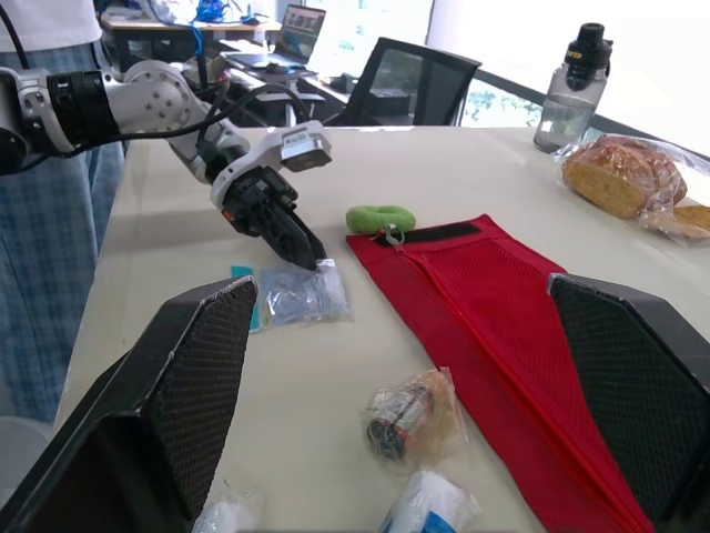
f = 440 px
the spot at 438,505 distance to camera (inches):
8.3
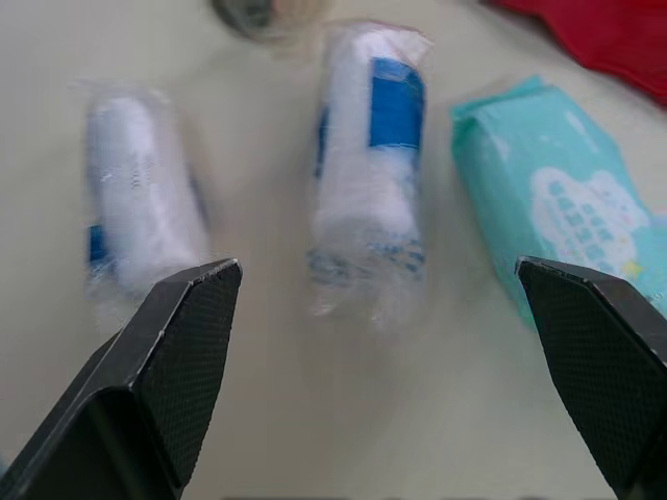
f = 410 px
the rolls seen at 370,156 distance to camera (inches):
5.1
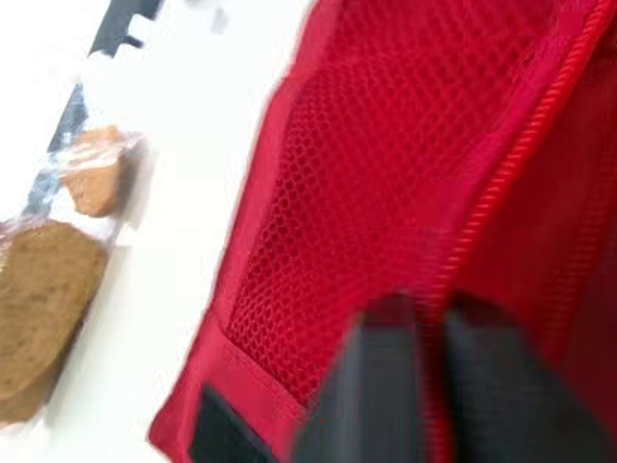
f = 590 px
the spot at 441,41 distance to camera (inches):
5.3
